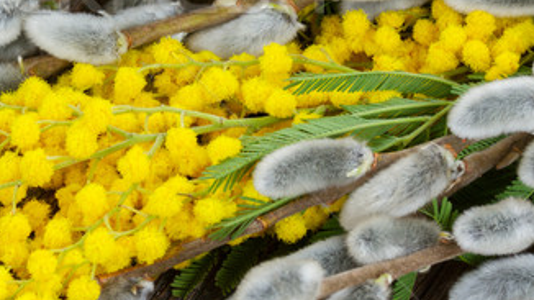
From where this photo was taken, how far away is the green fern-like leaf at pixel 316,130?

34 centimeters

